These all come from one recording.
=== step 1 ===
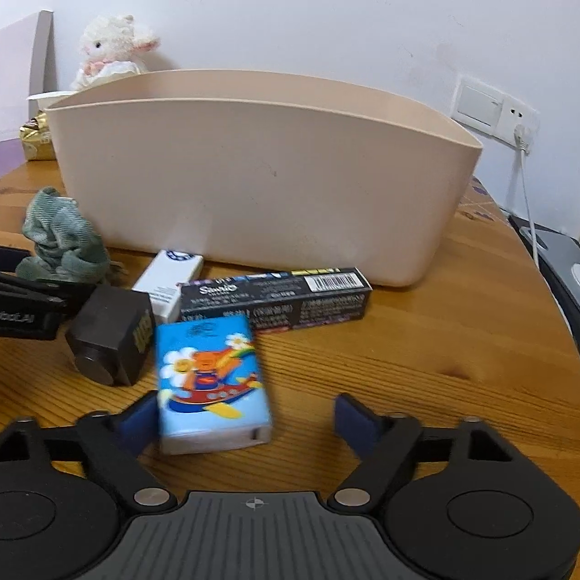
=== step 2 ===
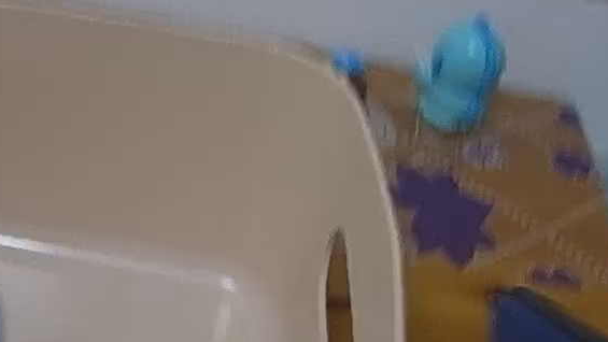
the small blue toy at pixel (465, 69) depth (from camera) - 0.477 m
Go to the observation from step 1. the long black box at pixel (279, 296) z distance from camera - 0.189 m
